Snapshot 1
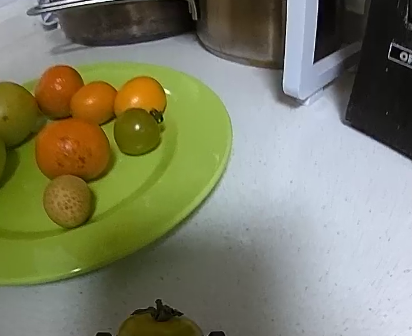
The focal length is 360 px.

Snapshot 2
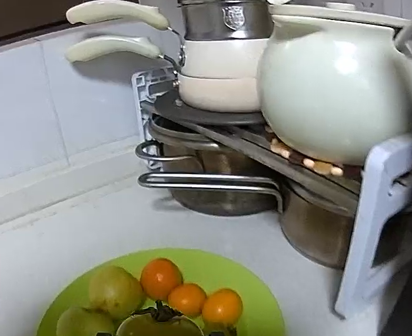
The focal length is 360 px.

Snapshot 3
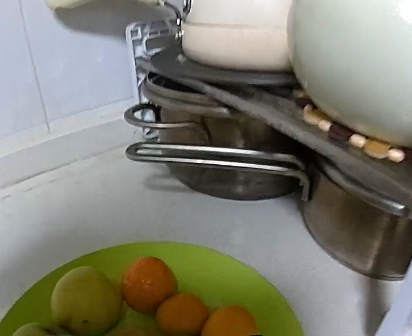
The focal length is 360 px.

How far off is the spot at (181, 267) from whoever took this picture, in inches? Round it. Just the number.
11
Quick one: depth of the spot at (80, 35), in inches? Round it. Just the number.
16
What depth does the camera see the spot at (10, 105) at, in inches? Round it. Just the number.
16
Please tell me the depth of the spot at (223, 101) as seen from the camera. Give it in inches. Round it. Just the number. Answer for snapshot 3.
12
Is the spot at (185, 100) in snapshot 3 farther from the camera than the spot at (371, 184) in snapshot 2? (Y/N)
Y
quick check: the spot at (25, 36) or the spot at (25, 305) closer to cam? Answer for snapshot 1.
spot at (25, 305)
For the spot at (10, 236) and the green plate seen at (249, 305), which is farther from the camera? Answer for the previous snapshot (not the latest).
spot at (10, 236)
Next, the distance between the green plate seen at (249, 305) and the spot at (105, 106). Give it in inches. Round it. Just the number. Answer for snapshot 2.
15
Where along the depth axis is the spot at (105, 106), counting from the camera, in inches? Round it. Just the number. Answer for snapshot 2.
21
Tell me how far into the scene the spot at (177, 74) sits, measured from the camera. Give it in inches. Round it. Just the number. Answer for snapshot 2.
18
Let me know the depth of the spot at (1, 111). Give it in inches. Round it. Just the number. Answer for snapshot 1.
8
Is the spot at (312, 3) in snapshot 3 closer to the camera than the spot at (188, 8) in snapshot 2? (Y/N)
Y
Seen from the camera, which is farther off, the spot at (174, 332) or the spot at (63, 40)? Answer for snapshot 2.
spot at (63, 40)
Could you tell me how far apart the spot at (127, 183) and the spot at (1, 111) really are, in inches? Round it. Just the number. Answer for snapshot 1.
4
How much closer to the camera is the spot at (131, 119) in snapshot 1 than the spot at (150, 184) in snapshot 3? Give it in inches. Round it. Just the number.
8
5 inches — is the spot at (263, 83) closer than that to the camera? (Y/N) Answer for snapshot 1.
N
